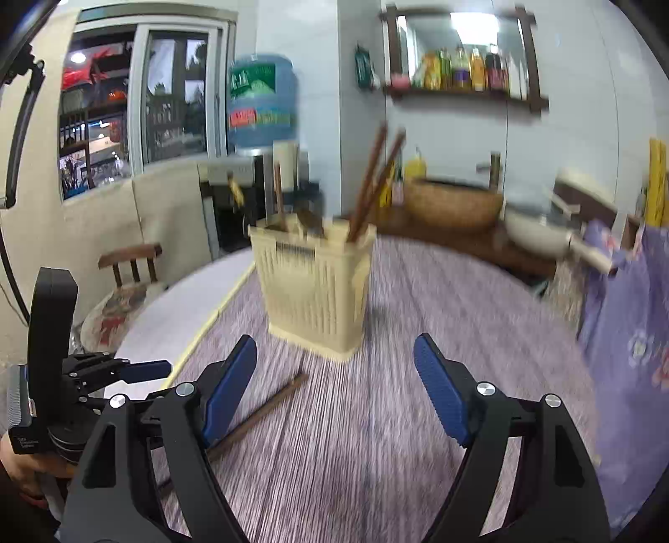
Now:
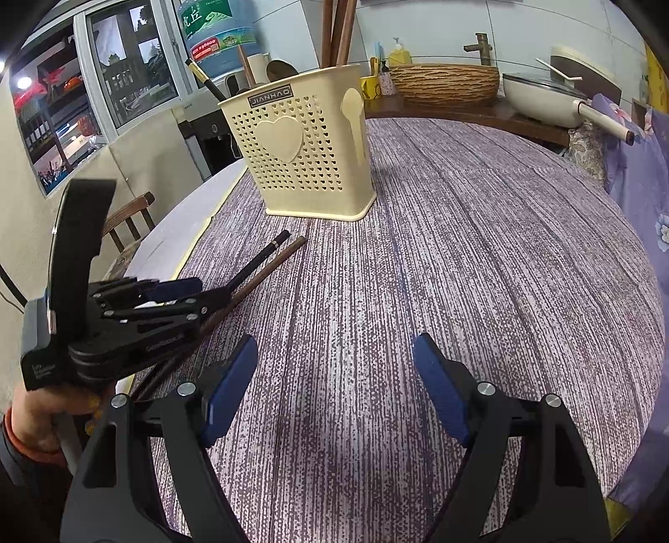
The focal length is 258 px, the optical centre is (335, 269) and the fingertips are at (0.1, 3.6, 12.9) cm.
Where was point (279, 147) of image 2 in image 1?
[293, 289]
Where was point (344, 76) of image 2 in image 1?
[360, 254]
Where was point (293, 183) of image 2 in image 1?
[298, 316]
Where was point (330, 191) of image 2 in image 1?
[326, 333]
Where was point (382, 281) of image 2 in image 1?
[353, 420]
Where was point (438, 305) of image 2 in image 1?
[390, 446]
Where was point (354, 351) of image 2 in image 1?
[324, 470]
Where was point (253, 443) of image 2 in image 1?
[242, 513]
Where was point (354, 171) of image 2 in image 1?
[349, 326]
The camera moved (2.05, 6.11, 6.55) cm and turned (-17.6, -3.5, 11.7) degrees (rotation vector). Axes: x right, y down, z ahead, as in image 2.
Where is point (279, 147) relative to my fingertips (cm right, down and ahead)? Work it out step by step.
Match in image 1: (293, 289)
Lens distortion: too large to triangulate
Estimated depth: about 22.9 cm
Right of the camera: about -5.5 cm
Down from the camera: about -12.0 cm
From the fingertips = (right, down, depth) - fingertips = (-5.5, -12.0, 22.9) - (0.1, 3.6, 12.9) = (-5.6, -15.6, 10.0) cm
Between the fingers? no
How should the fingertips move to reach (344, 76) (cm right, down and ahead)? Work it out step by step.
Match in image 1: (360, 254)
Lens distortion: too large to triangulate
Estimated depth: about 17.0 cm
Right of the camera: about 0.8 cm
Down from the camera: about -16.0 cm
From the fingertips = (right, down, depth) - fingertips = (0.8, -16.0, 17.0) - (0.1, 3.6, 12.9) = (0.7, -19.6, 4.1) cm
Between the fingers? no
